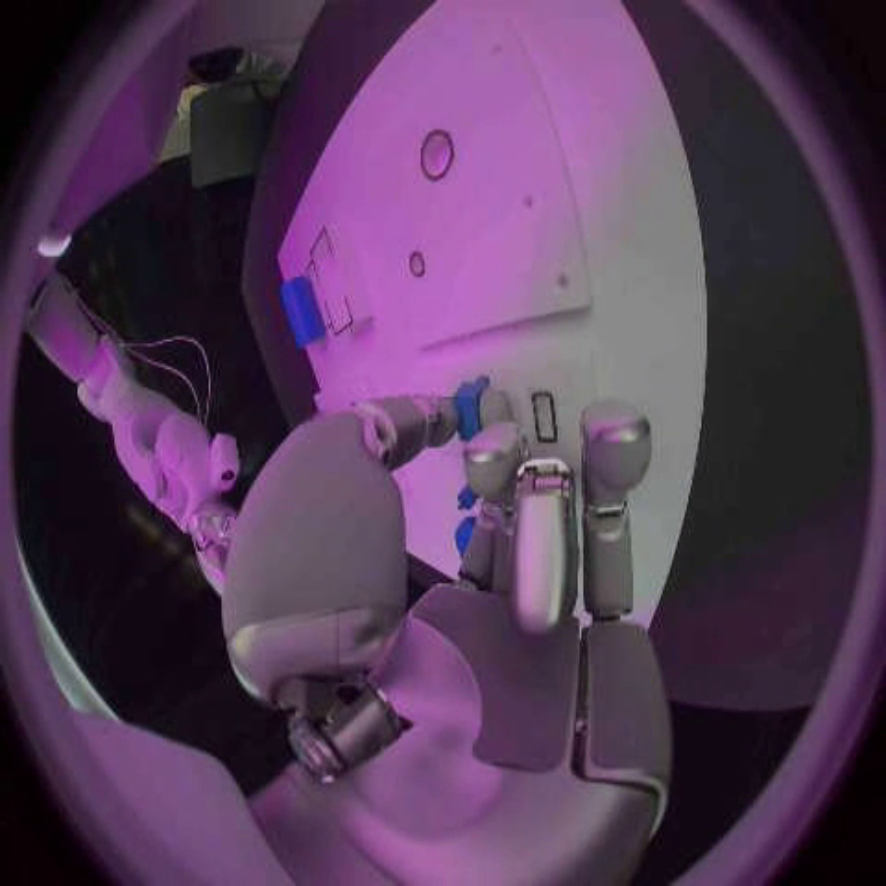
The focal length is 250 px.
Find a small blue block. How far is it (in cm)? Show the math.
Location: (305, 322)
Edge pixels: (292, 279), (312, 340)
Apparent size = √((312 - 292)² + (340 - 279)²) = 64 px
Real size ≈ 6.0 cm
Depth = focal length × real size / apparent size = 250 × 6.0 / 64 = 23.4 cm
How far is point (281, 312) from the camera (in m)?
0.332
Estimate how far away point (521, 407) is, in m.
0.130
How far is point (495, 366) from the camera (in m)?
0.132
